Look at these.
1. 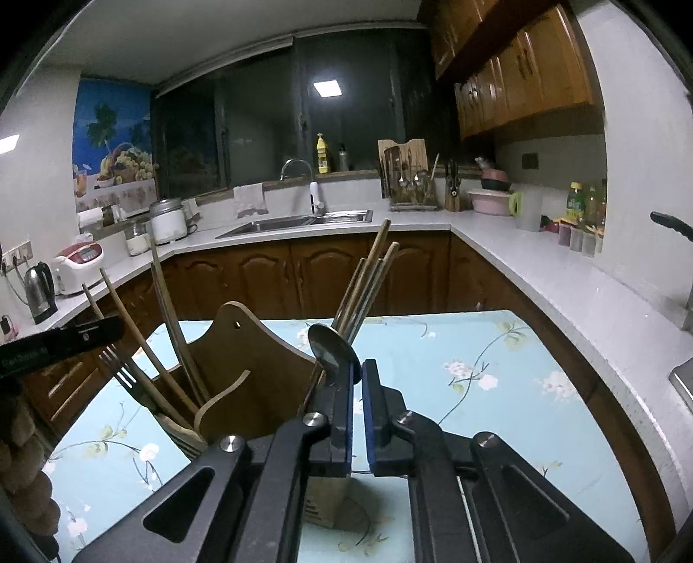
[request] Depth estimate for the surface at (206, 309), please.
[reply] 135 centimeters
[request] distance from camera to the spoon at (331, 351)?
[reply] 12 centimeters
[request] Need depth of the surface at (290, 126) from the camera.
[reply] 155 centimeters
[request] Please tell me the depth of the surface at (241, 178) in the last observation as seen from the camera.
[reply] 172 centimeters
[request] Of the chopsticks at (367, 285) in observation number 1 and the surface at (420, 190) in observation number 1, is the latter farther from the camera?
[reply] Yes
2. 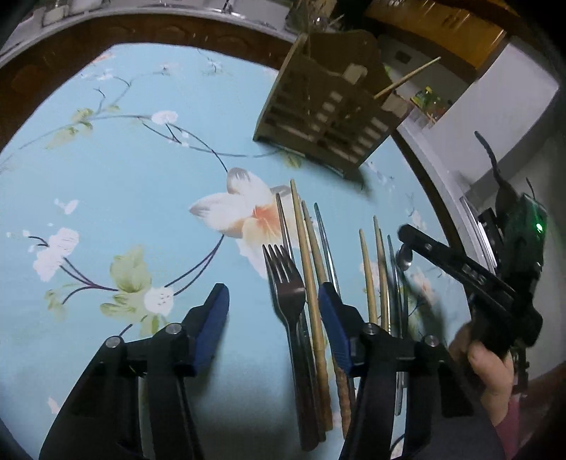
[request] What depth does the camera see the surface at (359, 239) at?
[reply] 23 centimeters
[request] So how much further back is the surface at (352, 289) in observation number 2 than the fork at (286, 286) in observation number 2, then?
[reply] 4 centimeters
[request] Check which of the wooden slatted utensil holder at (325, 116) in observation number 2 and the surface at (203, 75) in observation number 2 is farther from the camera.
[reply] The surface at (203, 75) in observation number 2
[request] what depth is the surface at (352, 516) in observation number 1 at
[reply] 18 centimeters
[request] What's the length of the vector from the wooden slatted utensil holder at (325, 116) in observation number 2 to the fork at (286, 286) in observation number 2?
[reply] 18 centimeters
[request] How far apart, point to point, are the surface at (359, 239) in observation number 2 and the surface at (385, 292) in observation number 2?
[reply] 7 centimeters
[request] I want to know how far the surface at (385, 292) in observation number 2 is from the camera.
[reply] 21 centimeters
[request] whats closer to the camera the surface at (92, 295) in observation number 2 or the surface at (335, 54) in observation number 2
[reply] The surface at (92, 295) in observation number 2
